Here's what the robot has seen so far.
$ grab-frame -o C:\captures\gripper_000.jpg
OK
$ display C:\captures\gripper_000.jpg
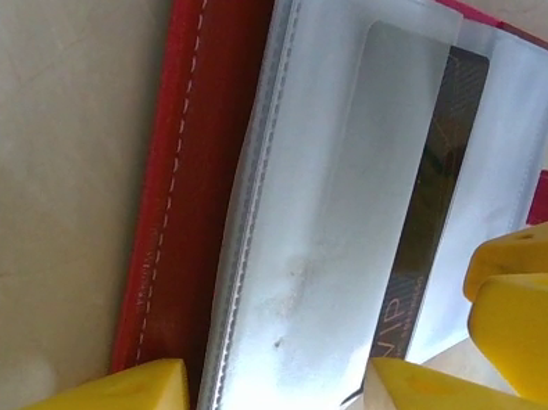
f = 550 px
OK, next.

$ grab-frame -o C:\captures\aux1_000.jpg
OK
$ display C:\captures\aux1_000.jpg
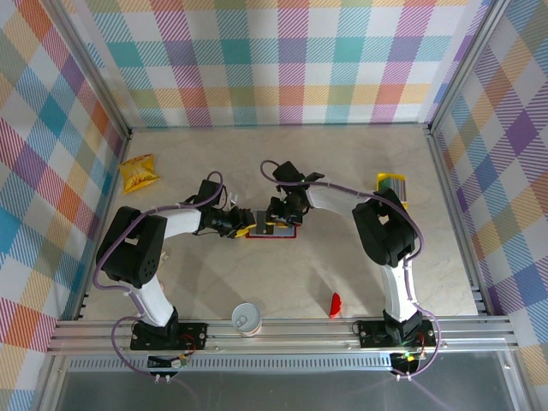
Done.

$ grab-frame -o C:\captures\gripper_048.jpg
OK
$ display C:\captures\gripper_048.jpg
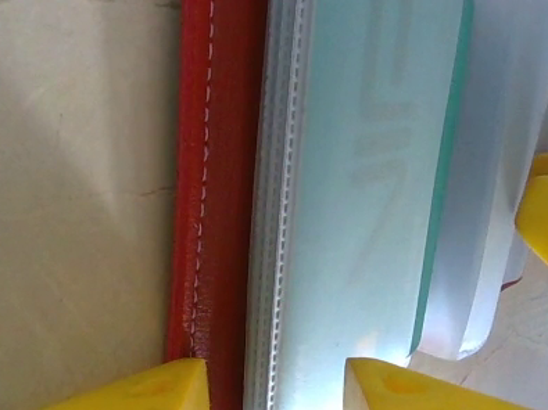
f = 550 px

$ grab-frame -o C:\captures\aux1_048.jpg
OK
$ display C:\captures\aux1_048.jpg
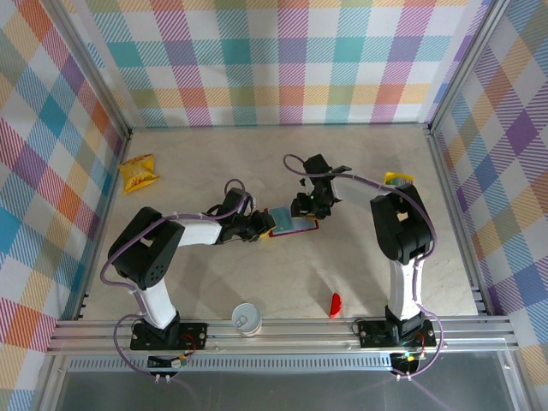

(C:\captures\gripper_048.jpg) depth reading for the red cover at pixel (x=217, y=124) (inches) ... 3.1
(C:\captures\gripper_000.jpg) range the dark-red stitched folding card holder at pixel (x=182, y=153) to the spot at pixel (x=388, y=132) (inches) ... 1.7
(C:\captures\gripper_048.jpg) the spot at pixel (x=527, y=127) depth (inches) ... 5.2
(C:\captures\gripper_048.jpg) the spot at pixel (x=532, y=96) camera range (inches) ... 5.1
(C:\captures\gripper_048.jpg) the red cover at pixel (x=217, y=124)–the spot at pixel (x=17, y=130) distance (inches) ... 1.1
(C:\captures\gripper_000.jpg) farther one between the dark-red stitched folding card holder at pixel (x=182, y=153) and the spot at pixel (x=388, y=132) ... spot at pixel (x=388, y=132)
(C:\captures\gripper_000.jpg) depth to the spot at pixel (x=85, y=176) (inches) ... 2.9
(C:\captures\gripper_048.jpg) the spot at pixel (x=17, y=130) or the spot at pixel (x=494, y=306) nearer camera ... spot at pixel (x=17, y=130)
